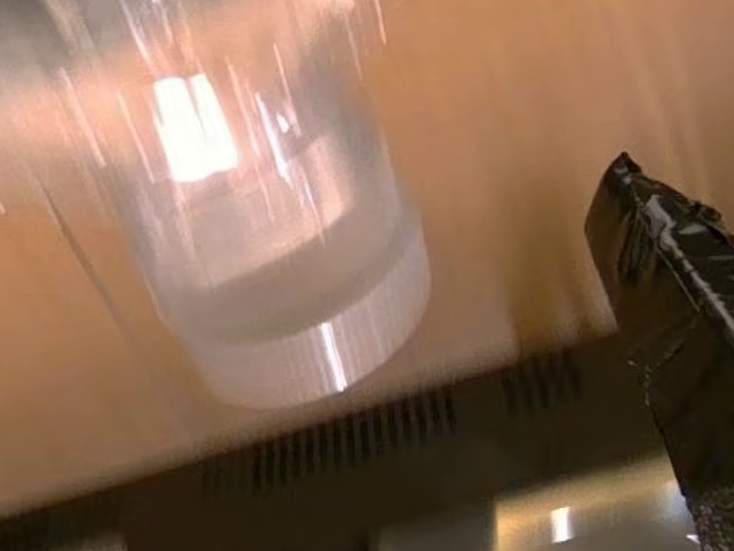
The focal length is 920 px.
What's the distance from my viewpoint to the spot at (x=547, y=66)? The depth is 44.4 centimetres.
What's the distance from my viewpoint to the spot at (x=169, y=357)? The depth is 47.2 centimetres.
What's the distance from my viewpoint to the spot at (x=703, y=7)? The depth is 43.8 centimetres.
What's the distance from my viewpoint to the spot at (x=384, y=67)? The depth is 43.3 centimetres.
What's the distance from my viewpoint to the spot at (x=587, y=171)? The depth is 46.9 centimetres.
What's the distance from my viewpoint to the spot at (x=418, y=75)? The depth is 43.7 centimetres.
